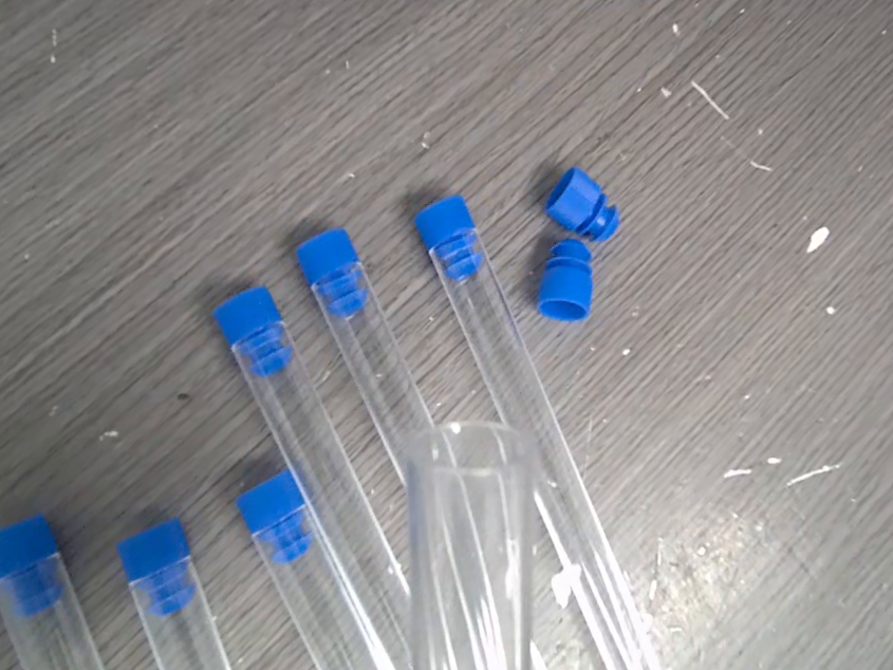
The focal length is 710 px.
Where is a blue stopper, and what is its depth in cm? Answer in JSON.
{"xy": [247, 317], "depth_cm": 18.5}
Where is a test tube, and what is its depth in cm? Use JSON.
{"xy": [22, 559], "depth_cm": 17.7}
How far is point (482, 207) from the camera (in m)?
0.216
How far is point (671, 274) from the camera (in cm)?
22.7
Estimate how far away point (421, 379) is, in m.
0.206
